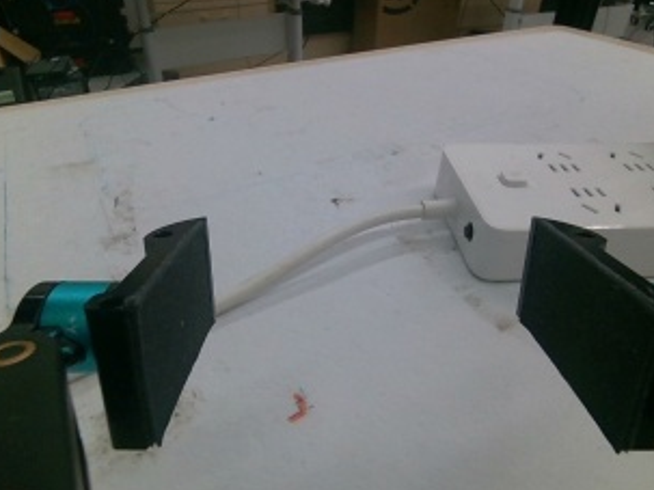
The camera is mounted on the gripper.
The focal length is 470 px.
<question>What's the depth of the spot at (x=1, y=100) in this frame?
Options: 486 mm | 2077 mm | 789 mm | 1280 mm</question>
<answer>1280 mm</answer>
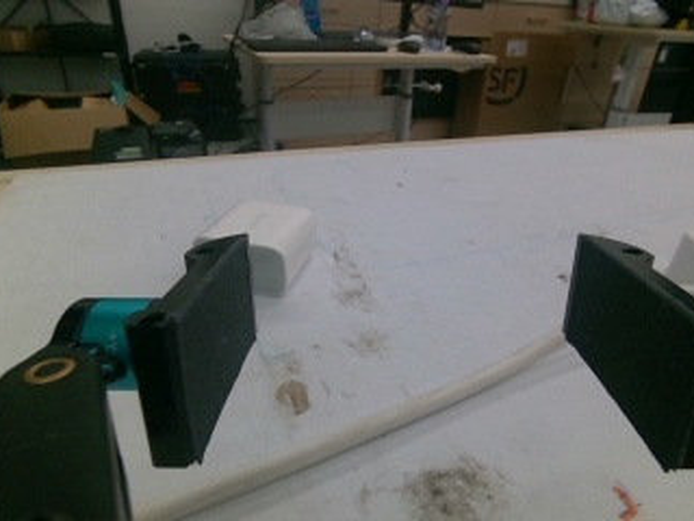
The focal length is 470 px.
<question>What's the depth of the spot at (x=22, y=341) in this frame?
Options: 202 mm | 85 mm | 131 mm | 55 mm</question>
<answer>202 mm</answer>
